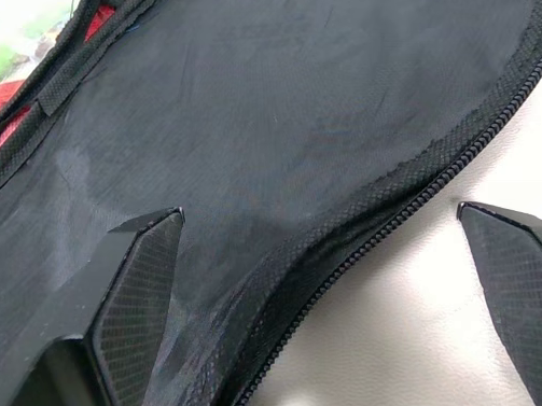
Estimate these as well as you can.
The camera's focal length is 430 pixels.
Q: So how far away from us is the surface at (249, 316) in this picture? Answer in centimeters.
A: 9.8 cm
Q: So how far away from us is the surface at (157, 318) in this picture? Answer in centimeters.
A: 8.5 cm
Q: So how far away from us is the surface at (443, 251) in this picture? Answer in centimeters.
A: 10.1 cm
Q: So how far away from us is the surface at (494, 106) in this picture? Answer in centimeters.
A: 10.3 cm
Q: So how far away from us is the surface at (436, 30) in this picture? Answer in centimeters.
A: 11.9 cm
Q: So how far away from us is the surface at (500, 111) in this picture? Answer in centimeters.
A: 10.1 cm
